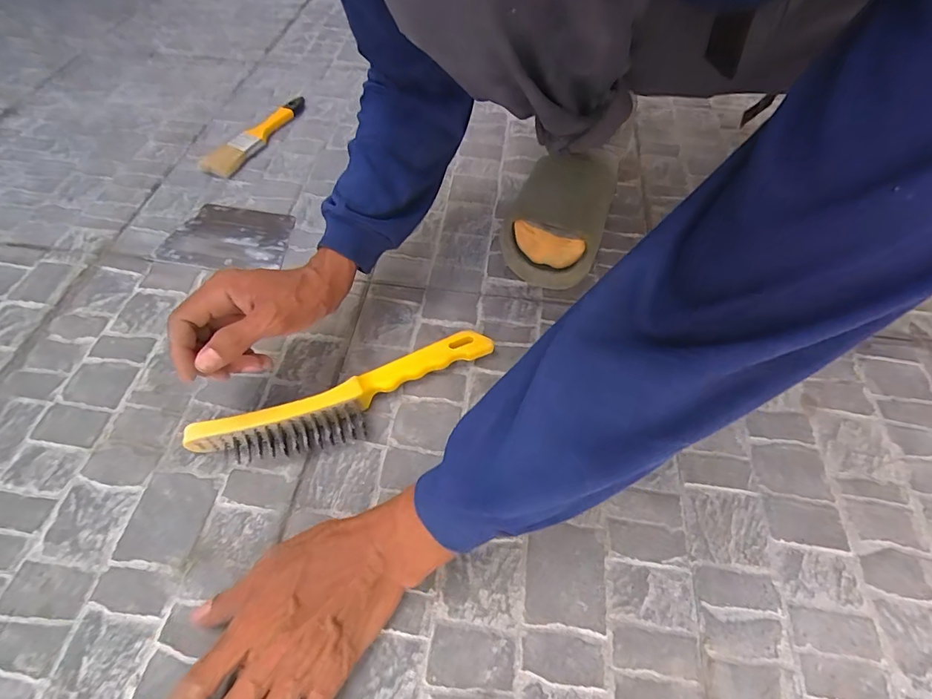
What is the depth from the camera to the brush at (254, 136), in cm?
63.2
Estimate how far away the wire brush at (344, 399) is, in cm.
39.5
